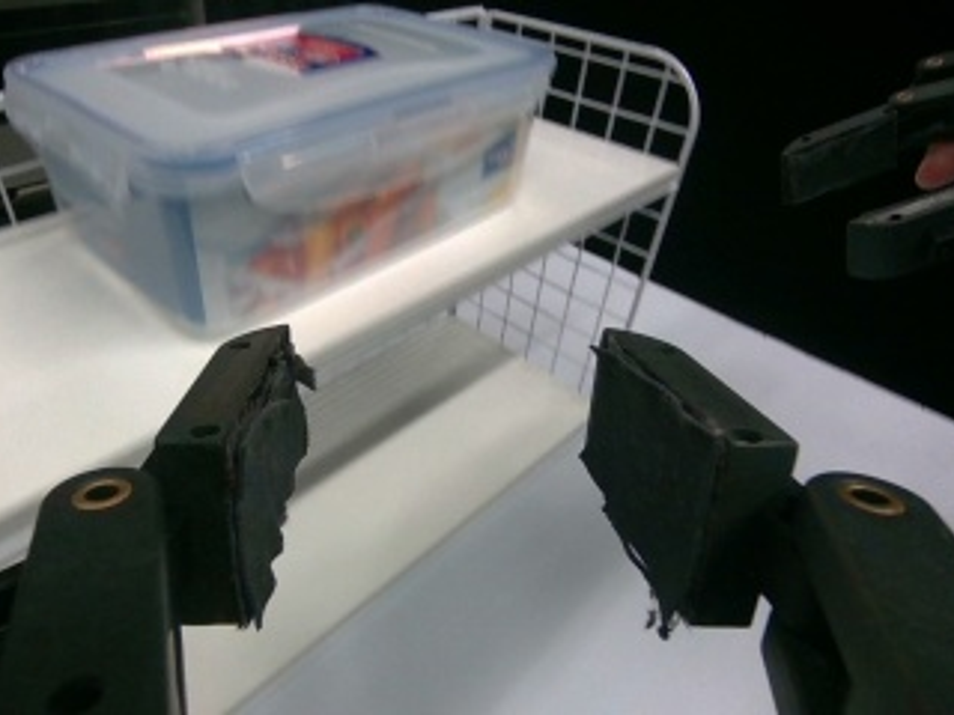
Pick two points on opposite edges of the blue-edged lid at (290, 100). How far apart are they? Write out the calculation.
True size ≈ 21.2 cm
Edges: (30, 139), (552, 61)
Apparent size = √((552 − 30)² + (139 − 61)²) = 528 px
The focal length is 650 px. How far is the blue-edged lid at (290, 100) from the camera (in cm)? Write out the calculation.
Distance from the camera = focal length × true size / apparent size = 650 × 21.2 / 528 = 26.1 cm
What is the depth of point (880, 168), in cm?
25.0
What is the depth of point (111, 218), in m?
0.24
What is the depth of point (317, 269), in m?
0.24
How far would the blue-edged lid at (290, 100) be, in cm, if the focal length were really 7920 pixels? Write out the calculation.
Distance from the camera = focal length × true size / apparent size = 7920 × 21.2 / 528 = 318.0 cm
